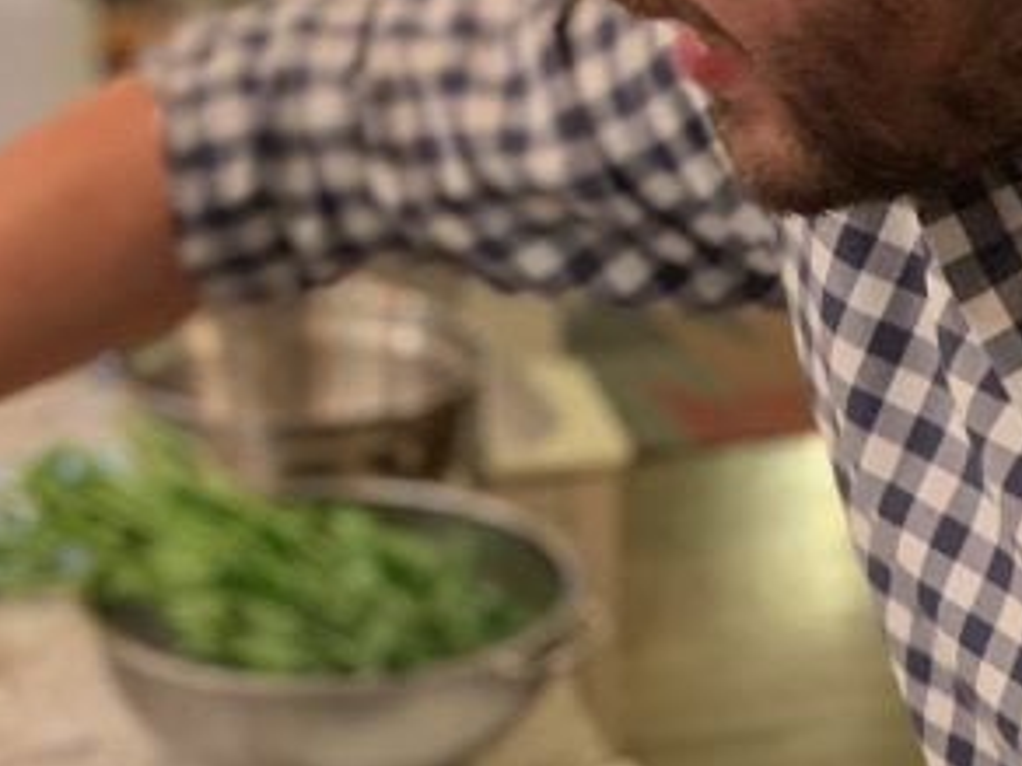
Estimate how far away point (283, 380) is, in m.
1.46
